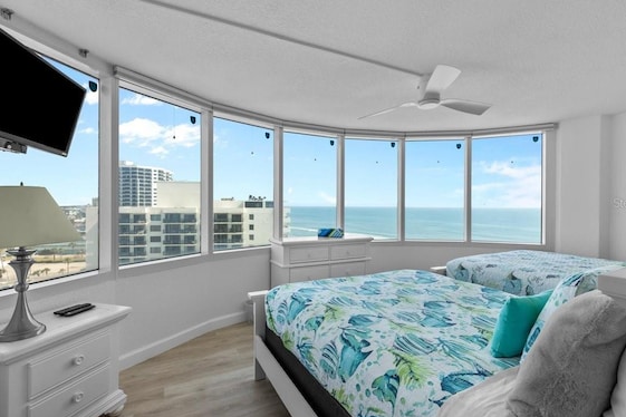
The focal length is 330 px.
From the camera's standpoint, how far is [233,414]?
6.83ft

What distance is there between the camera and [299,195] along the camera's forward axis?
4.54m

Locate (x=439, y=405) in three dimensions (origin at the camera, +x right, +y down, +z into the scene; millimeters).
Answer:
(405, 631, 1078)

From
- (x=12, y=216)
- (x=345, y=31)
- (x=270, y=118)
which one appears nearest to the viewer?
(x=12, y=216)

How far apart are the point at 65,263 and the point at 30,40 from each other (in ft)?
4.83

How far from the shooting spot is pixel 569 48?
7.28ft

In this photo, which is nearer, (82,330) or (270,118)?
(82,330)

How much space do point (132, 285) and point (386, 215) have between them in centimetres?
362

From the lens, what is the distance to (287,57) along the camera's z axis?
239 cm

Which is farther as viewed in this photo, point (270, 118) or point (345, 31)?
point (270, 118)

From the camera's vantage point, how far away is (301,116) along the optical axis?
4.05 meters

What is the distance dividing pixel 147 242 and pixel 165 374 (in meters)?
1.12

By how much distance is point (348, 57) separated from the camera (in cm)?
235

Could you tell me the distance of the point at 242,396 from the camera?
227cm

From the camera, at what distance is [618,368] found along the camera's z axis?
844 mm

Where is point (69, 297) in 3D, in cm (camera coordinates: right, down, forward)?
(-164, 60, 225)

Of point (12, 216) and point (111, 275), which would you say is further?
point (111, 275)

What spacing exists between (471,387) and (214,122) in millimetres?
3369

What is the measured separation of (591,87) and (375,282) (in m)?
2.65

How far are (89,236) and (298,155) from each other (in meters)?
2.67

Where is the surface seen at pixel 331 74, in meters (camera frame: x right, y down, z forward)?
(0.16, -1.11, 2.70)

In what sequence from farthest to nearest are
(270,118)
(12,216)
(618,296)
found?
(270,118), (12,216), (618,296)

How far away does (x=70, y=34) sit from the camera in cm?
210
